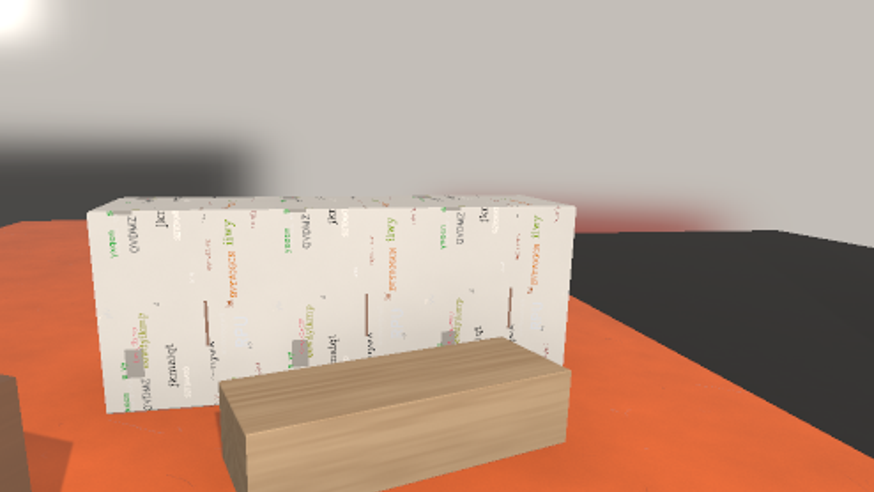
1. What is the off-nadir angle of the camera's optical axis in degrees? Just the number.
80
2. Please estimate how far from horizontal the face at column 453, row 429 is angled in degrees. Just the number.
90
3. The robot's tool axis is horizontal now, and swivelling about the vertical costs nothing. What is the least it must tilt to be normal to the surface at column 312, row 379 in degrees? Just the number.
90
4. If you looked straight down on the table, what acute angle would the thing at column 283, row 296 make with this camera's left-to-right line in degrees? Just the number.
17
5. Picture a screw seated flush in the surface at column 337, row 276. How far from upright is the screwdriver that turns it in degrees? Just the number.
90
